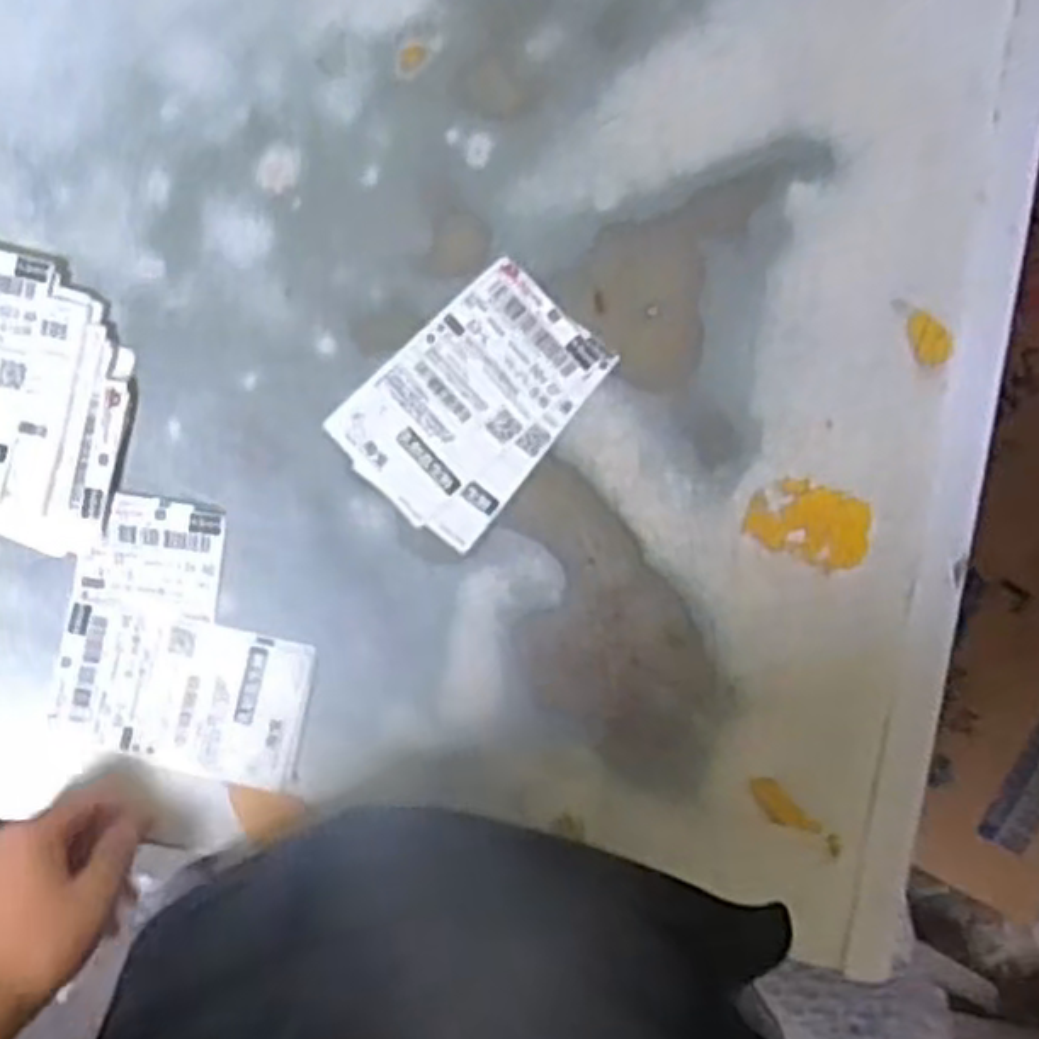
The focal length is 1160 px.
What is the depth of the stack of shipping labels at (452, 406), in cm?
60.6
